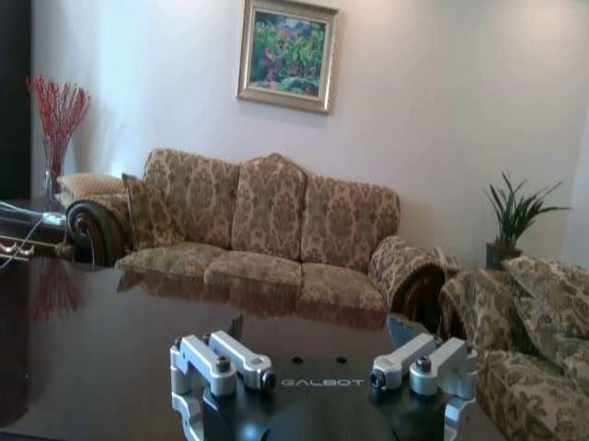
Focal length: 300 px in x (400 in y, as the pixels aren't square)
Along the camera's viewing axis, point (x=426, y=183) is 2.63 m out.
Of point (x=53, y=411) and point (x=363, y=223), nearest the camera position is point (x=53, y=411).
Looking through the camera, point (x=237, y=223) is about 2.34 m away.
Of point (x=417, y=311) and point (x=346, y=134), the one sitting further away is point (x=346, y=134).
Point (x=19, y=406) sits 0.59 m from the camera.
